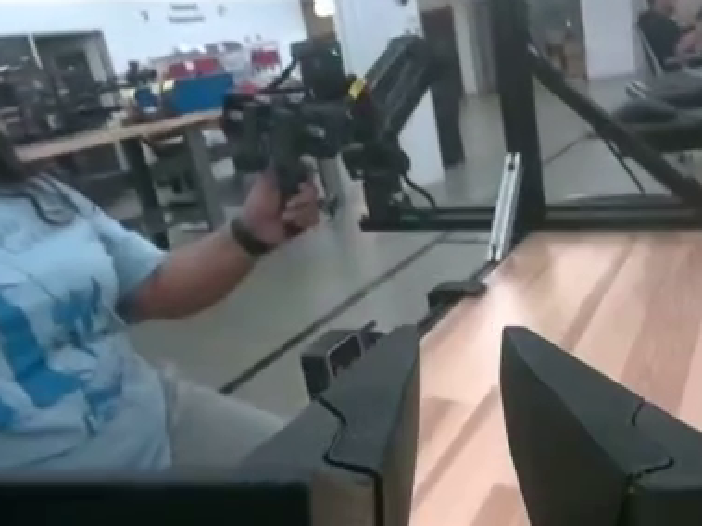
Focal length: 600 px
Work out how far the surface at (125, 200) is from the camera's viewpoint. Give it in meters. 3.508 m
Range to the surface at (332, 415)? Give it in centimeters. 7.1 cm
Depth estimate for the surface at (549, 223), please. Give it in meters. 0.788 m
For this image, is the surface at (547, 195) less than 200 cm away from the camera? Yep
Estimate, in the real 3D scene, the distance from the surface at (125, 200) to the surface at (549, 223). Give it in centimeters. 313.9 cm
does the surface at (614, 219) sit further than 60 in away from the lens Nope
